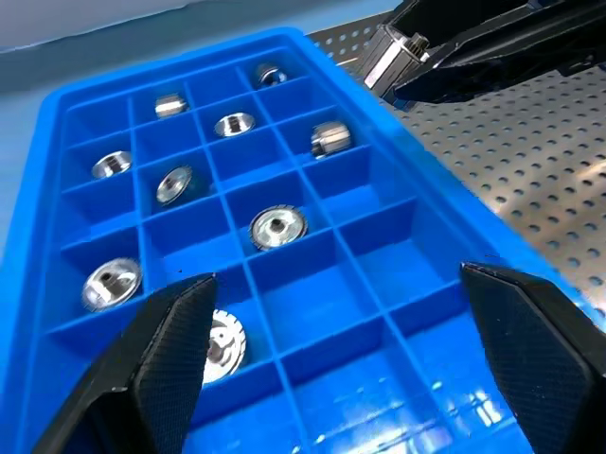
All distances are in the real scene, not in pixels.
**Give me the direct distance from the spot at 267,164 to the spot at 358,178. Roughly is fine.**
7cm

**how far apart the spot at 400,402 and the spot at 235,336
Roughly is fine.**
9cm

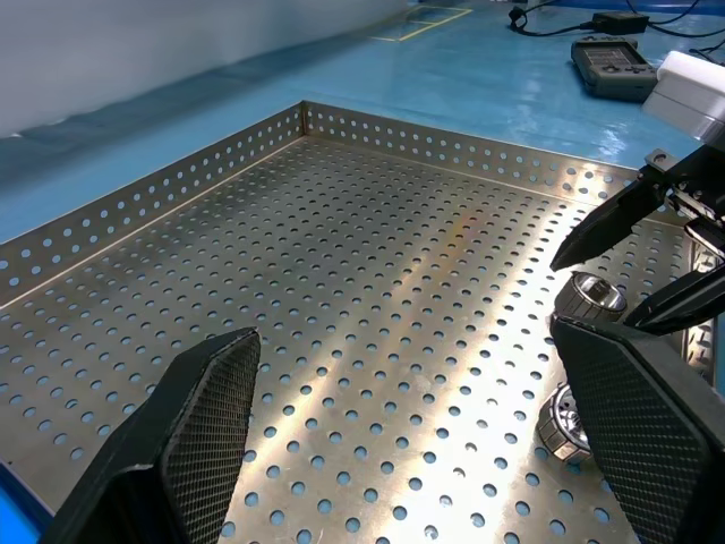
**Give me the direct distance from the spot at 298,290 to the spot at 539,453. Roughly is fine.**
18cm

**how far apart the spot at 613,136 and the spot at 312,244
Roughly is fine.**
40cm

